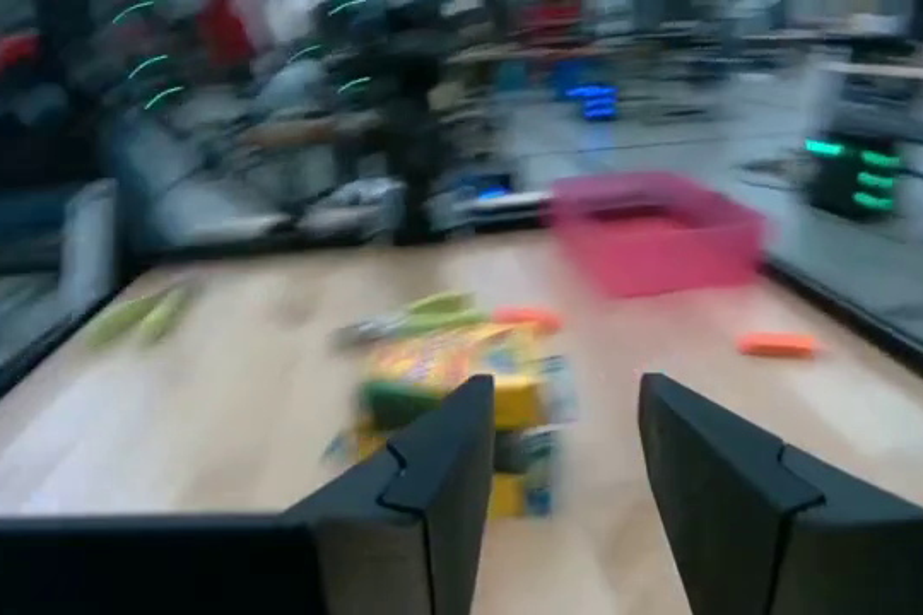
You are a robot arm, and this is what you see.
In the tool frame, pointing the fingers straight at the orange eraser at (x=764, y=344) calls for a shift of 7 inches to the right and 5 inches down.
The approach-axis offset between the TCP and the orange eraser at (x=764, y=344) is 13 inches.
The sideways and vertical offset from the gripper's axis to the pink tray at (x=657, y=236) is 5 inches to the right and 3 inches down.
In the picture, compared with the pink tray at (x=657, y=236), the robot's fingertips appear lower.
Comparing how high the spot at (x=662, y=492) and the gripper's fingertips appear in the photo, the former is lower.
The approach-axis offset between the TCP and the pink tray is 17 inches.
